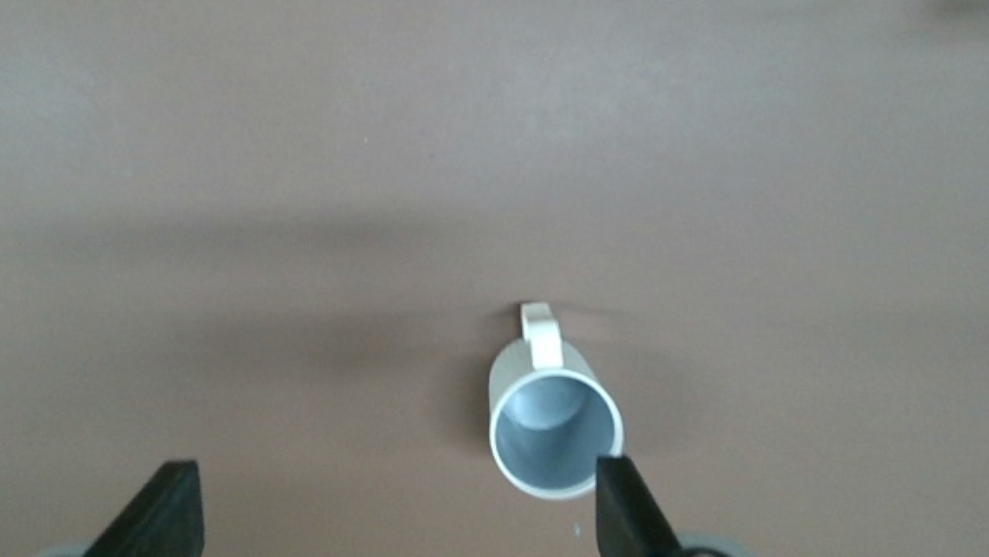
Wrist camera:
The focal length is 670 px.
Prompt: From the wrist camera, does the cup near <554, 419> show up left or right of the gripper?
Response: right

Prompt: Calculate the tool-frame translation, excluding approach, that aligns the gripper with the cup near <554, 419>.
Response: right: 9 cm / down: 12 cm

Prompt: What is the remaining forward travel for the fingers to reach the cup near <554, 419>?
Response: about 32 cm

